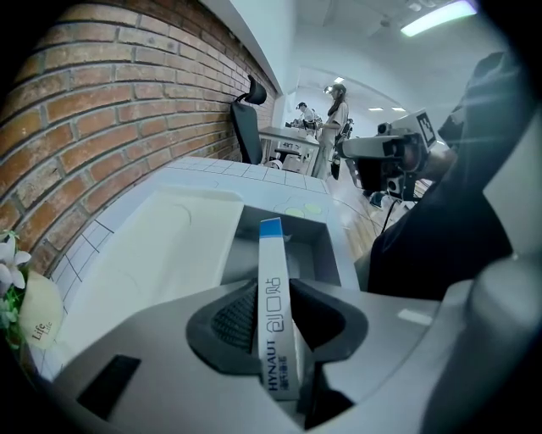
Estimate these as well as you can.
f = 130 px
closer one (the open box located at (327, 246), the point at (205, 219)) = point at (205, 219)
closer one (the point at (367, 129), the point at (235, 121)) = point at (235, 121)
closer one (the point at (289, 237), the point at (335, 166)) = point at (289, 237)
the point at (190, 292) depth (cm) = 8
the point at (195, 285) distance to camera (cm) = 9
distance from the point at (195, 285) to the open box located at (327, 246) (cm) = 16
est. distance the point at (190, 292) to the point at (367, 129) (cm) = 504
